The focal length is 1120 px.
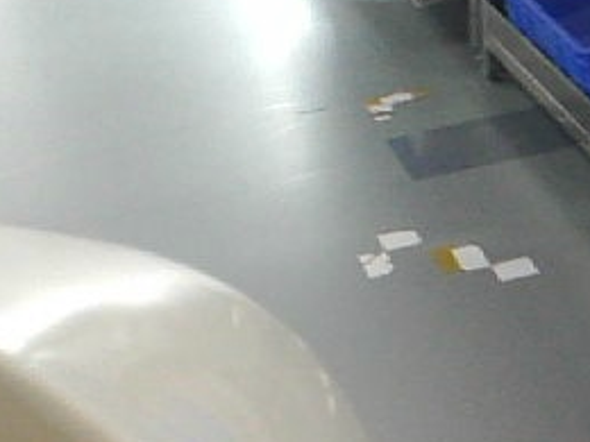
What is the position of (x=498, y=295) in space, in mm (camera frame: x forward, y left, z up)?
(1736, -318, -117)

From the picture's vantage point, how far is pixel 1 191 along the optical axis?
7.216ft

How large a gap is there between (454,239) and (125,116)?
856mm

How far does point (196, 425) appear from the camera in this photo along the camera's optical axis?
9.4 cm

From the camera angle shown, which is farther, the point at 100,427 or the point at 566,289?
the point at 566,289

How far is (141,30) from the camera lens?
2.79 metres

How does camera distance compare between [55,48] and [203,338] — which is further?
[55,48]

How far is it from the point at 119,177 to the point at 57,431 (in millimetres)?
2073

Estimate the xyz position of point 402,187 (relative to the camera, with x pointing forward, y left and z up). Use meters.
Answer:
(2.041, -0.196, 0.063)

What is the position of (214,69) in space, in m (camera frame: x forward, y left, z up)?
(2.557, 0.179, 0.339)

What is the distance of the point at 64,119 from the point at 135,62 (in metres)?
0.28

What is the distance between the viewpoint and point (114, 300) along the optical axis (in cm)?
10.7

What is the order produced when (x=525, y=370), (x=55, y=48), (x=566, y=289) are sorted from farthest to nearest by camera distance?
(x=55, y=48), (x=566, y=289), (x=525, y=370)

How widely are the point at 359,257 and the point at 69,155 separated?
71.9 centimetres

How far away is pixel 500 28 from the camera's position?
7.204ft

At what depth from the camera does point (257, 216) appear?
2021 millimetres

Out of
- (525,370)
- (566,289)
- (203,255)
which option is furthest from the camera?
(203,255)

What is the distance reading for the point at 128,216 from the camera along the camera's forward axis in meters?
2.07

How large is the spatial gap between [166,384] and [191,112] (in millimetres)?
2314

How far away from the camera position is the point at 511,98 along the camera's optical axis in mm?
2278

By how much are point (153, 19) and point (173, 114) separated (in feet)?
1.75

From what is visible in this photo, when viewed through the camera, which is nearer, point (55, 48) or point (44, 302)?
point (44, 302)

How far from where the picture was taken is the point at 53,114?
8.048ft
